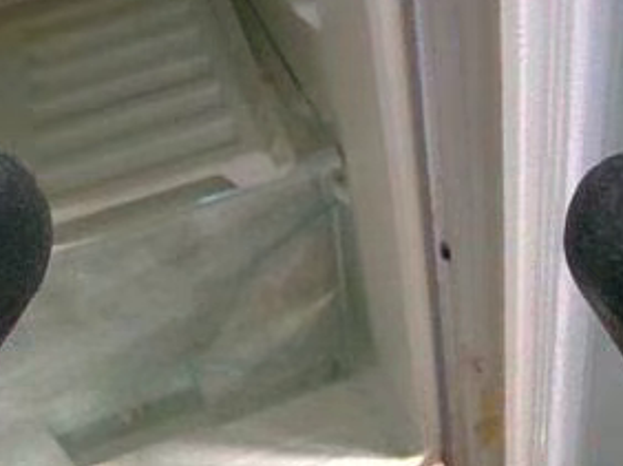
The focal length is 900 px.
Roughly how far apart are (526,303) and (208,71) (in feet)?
0.998

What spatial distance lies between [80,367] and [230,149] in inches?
7.36

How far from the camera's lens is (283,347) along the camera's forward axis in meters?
0.654

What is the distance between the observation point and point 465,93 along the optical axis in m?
0.363

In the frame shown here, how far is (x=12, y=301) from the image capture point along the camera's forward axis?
95mm

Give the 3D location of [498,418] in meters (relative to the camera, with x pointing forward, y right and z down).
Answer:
(0.506, 0.100, 0.099)

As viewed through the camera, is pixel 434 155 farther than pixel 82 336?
No

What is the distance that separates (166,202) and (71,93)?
0.415 feet

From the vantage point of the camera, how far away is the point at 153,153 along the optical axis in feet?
1.756

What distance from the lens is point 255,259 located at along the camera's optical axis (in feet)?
1.891

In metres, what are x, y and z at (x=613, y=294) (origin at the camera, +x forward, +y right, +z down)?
(0.095, 0.031, 0.006)

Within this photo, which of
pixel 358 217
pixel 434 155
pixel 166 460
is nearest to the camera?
pixel 434 155

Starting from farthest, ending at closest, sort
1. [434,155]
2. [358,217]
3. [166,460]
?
[166,460], [358,217], [434,155]

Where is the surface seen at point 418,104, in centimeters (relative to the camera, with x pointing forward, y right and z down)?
(38.1, 4.5, -5.5)

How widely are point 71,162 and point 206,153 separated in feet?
0.279

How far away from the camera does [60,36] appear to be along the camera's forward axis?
0.631m

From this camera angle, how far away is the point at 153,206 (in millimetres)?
516

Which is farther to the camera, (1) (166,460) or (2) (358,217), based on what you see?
(1) (166,460)

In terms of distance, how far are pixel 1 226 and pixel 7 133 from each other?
51.1cm

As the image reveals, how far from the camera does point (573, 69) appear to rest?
0.246m

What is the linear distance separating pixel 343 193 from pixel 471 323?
5.06 inches

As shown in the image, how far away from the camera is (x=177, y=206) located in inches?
20.36

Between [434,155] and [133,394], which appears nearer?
[434,155]
